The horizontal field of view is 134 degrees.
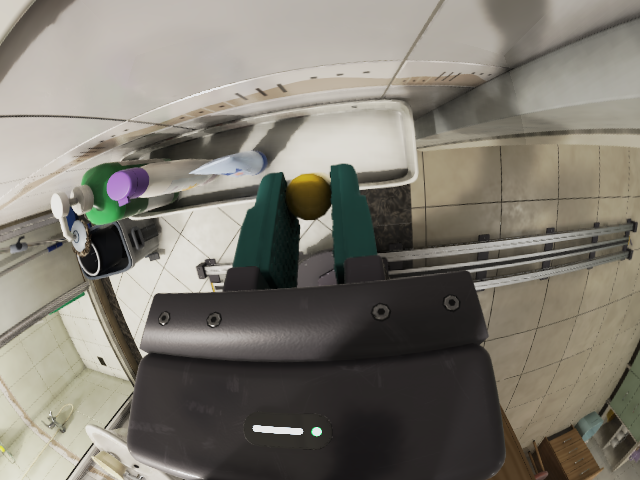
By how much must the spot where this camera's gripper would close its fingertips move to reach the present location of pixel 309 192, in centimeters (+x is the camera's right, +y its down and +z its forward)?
(-0.1, 0.0, -1.8)

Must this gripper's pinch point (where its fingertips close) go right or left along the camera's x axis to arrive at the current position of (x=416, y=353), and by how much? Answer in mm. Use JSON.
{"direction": "right", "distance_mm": 25}

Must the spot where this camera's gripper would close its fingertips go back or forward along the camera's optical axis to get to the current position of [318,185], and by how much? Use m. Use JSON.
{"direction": "back", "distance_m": 0.019}

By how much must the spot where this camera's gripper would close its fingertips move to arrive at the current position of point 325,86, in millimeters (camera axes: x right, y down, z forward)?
(8, -127, 102)

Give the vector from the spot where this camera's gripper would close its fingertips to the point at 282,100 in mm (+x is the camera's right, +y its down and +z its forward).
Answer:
(-37, -131, 136)

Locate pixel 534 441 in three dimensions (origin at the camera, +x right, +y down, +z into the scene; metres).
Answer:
(2.183, 2.051, 1.604)

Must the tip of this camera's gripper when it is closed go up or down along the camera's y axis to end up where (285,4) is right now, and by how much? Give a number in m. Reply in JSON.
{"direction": "up", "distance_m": 0.083}

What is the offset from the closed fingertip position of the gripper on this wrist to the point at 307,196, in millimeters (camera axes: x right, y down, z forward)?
(-2, 2, -17)

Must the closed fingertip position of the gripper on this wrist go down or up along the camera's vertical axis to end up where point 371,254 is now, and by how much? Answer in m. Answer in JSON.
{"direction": "down", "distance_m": 0.024}

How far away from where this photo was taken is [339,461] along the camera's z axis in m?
0.04

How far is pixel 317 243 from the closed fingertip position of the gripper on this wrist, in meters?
1.09

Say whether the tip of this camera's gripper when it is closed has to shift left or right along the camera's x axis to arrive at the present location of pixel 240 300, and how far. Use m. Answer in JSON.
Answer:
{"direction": "left", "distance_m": 0.018}

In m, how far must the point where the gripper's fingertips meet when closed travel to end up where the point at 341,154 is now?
0.25

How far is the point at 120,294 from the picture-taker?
143.3 centimetres

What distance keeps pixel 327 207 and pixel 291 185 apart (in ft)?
0.06

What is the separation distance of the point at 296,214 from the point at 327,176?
3.5cm

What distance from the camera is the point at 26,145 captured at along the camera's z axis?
129 millimetres

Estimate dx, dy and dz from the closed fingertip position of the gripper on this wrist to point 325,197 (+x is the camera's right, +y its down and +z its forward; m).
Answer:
(0.005, 0.002, -0.018)

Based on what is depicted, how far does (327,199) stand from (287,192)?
0.67 inches

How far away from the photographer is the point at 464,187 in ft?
3.56
